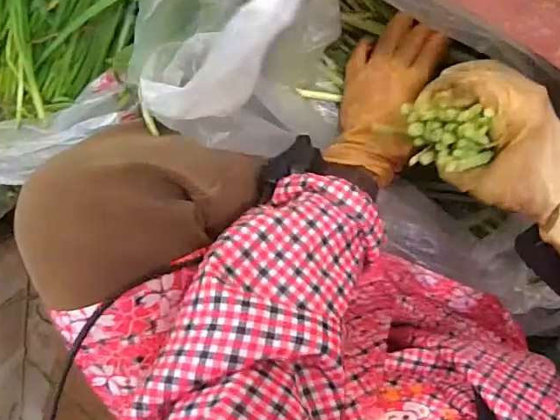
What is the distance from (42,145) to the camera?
491 millimetres

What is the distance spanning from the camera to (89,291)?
0.354 metres

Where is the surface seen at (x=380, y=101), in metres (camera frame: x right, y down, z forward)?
(0.094, -0.103, 0.492)

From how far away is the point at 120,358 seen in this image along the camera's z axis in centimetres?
34.6

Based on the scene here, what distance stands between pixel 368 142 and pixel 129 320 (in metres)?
0.263

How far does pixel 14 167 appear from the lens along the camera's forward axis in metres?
0.497

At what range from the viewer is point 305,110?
51.2cm

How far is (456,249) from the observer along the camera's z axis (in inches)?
22.65

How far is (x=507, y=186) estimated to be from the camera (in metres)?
0.329

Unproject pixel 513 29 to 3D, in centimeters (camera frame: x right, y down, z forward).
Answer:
(14.9, -11.8, 30.9)

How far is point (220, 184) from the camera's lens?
423 millimetres

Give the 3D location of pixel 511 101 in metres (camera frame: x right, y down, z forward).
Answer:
(0.143, -0.067, 0.306)

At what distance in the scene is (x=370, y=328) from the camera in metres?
0.479
